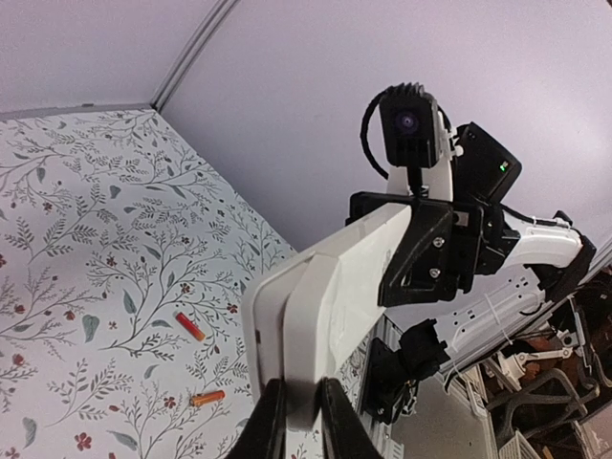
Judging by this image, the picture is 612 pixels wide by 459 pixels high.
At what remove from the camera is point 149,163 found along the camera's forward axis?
53.7 cm

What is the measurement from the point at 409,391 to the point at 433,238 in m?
0.531

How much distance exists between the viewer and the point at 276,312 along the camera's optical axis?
0.286ft

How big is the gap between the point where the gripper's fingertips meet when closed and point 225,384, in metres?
0.306

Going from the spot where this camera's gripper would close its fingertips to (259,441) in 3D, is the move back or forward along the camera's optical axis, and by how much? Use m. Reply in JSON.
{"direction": "back", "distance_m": 0.032}

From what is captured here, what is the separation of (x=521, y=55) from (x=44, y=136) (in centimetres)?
87.9

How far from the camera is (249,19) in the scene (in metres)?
0.629

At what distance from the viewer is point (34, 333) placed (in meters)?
0.227

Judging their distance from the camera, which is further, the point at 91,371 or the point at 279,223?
the point at 279,223

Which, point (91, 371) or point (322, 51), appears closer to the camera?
point (91, 371)

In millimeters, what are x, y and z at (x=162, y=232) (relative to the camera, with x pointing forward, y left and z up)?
(450, 208, -12)

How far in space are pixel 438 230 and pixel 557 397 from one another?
1820mm

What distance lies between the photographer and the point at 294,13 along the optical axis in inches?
23.72

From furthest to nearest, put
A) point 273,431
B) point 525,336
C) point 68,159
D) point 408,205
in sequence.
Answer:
1. point 525,336
2. point 68,159
3. point 408,205
4. point 273,431

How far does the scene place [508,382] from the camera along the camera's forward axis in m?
1.073

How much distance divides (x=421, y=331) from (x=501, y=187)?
334 millimetres

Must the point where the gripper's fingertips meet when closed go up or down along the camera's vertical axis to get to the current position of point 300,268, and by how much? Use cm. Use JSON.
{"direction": "up", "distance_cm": 3.9}

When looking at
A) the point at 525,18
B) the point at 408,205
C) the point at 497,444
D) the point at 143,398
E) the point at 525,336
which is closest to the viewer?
the point at 408,205

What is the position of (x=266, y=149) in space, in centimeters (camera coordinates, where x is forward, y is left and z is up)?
(70.8, 8.2, 16.6)

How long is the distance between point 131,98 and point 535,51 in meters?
0.883

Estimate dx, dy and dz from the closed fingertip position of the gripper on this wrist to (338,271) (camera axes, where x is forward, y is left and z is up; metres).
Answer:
(0.016, -0.011, 0.037)

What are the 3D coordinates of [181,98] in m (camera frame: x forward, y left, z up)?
(0.727, 0.301, 0.312)

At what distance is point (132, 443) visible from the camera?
0.744ft

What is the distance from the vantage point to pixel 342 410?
7.3cm

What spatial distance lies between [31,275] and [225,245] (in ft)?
1.048

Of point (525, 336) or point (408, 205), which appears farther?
point (525, 336)

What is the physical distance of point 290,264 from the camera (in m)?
0.106
